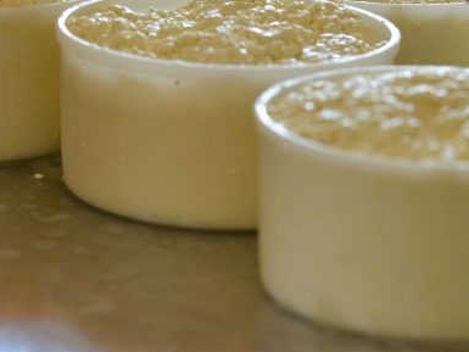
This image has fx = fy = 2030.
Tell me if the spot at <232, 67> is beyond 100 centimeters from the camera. yes
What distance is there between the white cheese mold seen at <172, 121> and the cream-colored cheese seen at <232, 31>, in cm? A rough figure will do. 9 centimeters
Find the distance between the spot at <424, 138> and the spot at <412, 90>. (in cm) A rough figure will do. 5 centimeters
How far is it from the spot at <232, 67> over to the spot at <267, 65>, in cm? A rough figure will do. 3 centimeters
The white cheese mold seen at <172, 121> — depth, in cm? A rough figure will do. 128 centimeters
